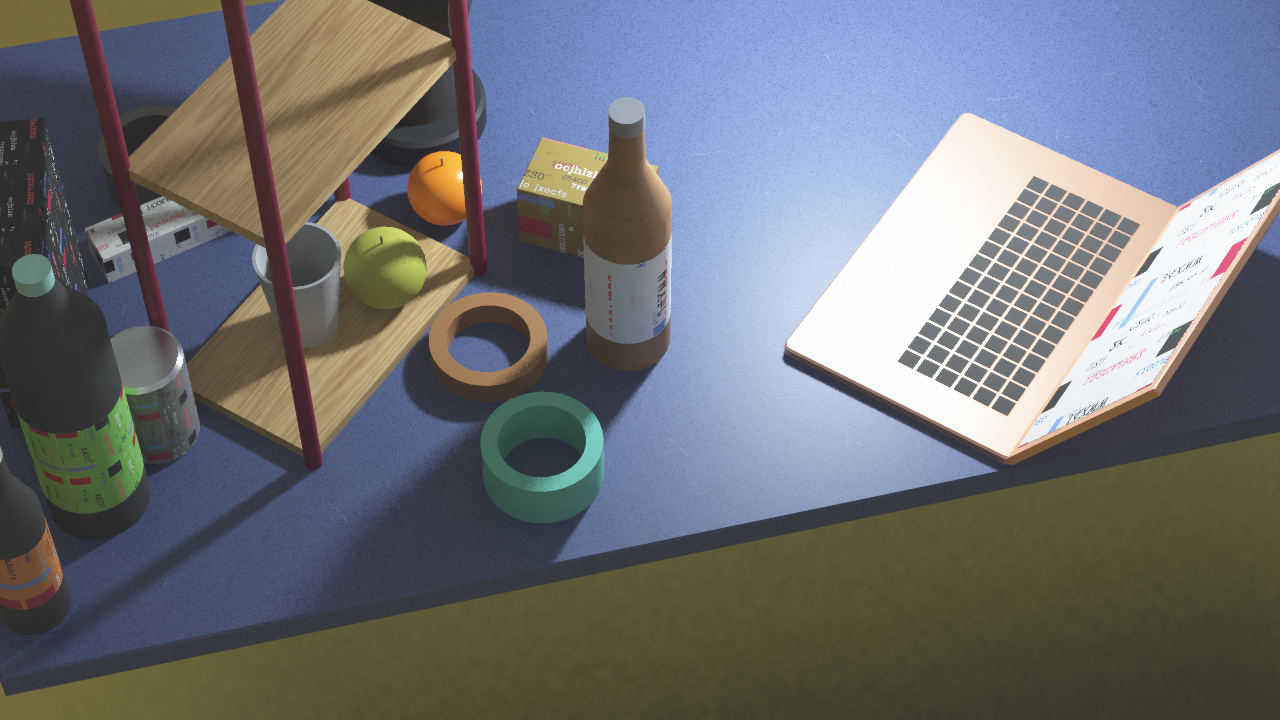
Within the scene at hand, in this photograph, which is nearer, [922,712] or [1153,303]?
[1153,303]

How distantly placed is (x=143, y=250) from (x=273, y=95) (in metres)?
0.171

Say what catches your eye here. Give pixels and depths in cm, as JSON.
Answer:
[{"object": "can", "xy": [157, 392], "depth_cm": 216.2}]

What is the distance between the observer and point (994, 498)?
2.951 m

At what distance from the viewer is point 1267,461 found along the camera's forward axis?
2.983 metres

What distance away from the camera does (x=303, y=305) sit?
2244mm

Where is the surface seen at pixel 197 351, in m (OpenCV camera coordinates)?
(-0.400, -0.008, 2.318)

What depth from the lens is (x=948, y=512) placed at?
2.940 meters

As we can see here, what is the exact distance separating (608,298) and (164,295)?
43.0 centimetres

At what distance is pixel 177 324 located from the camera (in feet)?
7.666

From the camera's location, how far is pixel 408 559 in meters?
2.182

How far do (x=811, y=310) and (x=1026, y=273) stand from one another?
0.204 m

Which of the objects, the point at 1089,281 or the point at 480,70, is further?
the point at 480,70

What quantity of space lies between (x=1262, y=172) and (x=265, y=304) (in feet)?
2.959

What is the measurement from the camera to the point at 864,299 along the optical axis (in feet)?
7.671

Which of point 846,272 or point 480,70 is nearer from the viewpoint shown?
point 846,272

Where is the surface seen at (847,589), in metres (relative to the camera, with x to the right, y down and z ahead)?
(0.233, 0.258, 2.876)

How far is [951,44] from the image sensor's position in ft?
8.370
